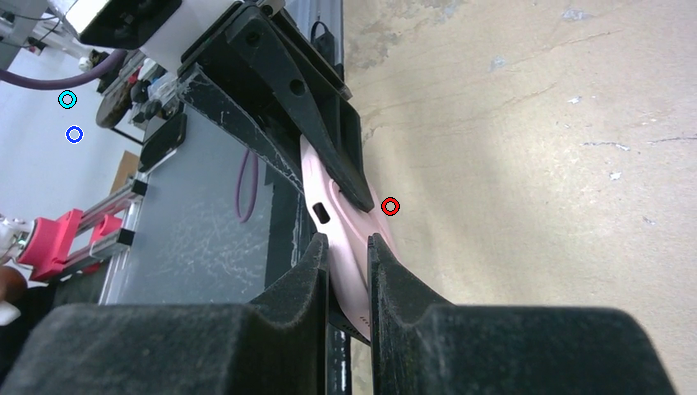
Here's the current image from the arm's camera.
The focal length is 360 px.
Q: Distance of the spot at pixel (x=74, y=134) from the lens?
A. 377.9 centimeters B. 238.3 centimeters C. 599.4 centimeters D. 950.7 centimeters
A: B
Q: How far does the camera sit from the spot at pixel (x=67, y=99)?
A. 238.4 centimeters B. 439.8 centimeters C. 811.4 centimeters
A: A
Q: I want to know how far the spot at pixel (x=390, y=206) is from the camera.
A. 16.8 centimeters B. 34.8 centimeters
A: B
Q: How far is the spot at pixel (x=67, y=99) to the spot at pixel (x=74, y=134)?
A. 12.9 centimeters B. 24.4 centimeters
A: B
